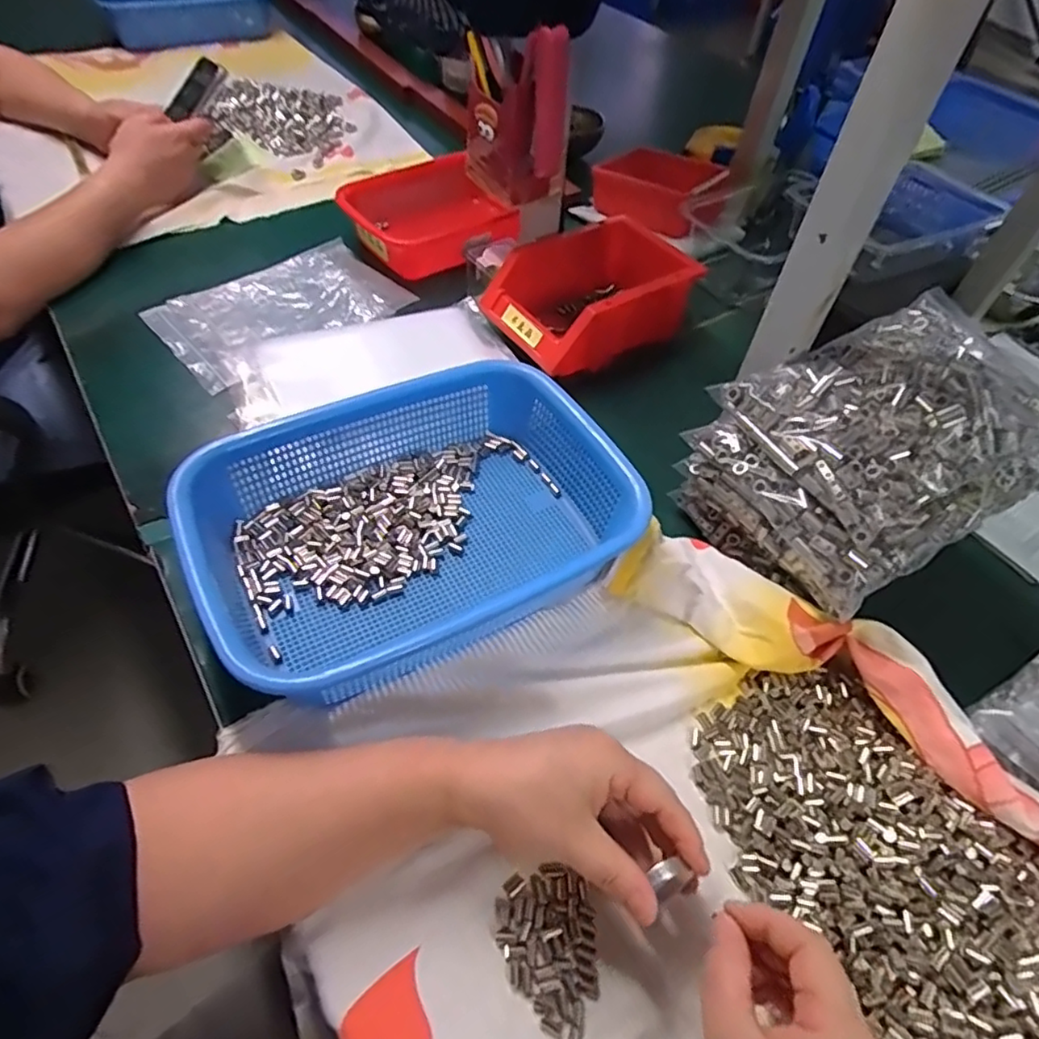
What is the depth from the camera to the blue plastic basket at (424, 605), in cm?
44.4
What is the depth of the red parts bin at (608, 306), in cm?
62.8
